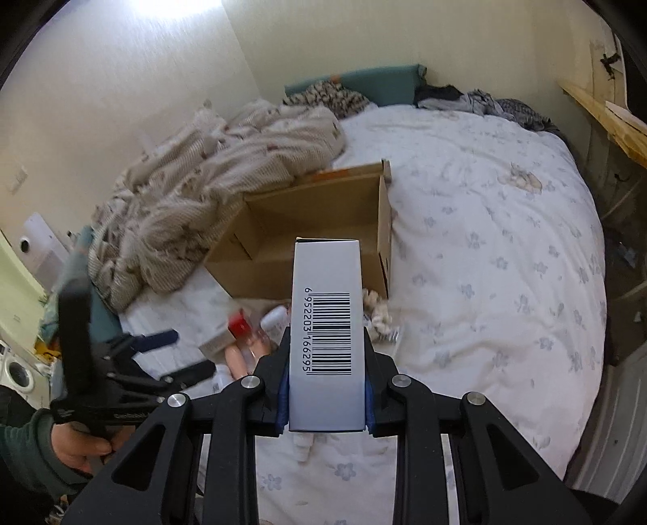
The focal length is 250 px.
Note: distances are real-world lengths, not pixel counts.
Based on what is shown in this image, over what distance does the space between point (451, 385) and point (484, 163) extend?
20.57 inches

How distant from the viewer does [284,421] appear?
0.07 meters

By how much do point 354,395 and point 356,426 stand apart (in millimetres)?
11

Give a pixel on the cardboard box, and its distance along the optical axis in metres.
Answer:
(259,271), 0.348 metres

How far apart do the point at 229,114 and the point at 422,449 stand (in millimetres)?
1934

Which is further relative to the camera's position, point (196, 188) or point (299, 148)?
point (299, 148)

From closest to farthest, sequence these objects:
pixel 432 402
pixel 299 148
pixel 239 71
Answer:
pixel 432 402
pixel 299 148
pixel 239 71

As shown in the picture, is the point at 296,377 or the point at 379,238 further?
the point at 379,238

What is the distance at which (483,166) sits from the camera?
470 millimetres

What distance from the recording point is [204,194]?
0.50 metres

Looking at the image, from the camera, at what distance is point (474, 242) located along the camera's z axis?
1.155 ft

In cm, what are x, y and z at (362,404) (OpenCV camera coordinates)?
(1.3, 4.8, 7.7)

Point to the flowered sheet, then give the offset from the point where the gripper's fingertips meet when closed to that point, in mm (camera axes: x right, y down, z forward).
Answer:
[485,263], offset (242, -45, 193)

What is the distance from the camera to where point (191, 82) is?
1.13 meters

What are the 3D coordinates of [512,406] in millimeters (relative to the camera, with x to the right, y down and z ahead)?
(208, 153, 185)

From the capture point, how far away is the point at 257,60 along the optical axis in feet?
4.17

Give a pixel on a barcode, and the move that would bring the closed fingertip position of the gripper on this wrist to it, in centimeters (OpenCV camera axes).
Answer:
(331, 334), offset (0.1, -1.2, -3.9)

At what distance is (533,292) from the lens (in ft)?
0.85

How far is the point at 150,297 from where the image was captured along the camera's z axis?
0.52 m

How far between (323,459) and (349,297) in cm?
23.3
